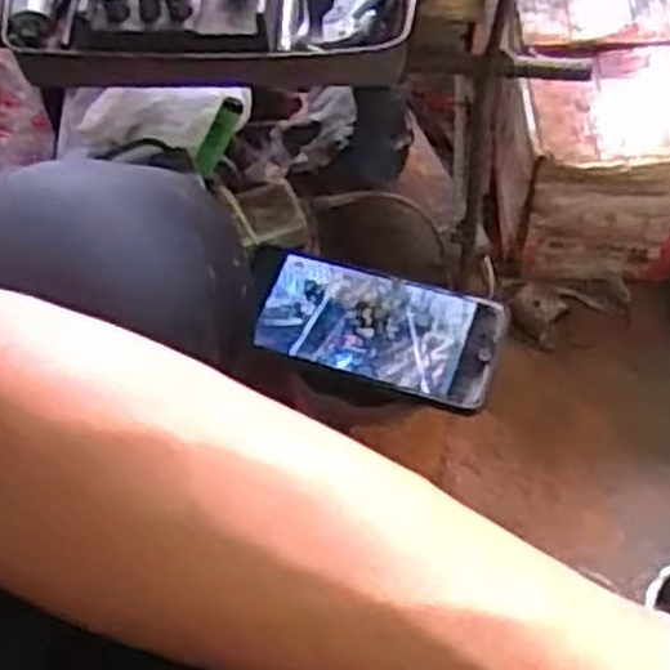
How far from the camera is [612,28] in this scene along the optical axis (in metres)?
0.764

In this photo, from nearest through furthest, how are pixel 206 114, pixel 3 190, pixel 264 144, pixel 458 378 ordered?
1. pixel 3 190
2. pixel 458 378
3. pixel 206 114
4. pixel 264 144

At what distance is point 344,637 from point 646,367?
0.599 meters

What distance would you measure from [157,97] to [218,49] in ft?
1.009

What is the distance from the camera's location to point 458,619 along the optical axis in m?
0.262

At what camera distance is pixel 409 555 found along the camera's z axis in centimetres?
27.4

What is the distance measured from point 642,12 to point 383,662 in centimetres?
64.4

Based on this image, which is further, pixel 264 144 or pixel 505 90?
pixel 264 144

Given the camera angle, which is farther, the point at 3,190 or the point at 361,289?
the point at 361,289

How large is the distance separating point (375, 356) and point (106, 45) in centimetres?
23.2

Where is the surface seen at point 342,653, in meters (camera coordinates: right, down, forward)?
(0.002, 0.085, 0.266)

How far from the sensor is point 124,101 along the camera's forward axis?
2.540 feet

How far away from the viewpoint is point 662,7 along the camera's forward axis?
0.760 metres

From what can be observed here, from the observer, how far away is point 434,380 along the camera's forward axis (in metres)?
0.571

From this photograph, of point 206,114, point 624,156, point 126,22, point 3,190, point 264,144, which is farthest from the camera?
point 264,144

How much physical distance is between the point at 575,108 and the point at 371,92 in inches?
11.23

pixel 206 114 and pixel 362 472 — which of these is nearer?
pixel 362 472

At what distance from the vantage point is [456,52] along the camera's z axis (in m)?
0.572

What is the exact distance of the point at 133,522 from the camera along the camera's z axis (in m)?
0.263

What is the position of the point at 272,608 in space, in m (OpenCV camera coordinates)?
(-0.016, 0.073, 0.264)

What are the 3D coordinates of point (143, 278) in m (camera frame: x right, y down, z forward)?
(-0.066, -0.020, 0.343)

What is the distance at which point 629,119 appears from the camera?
2.396 feet

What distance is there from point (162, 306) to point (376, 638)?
0.138m
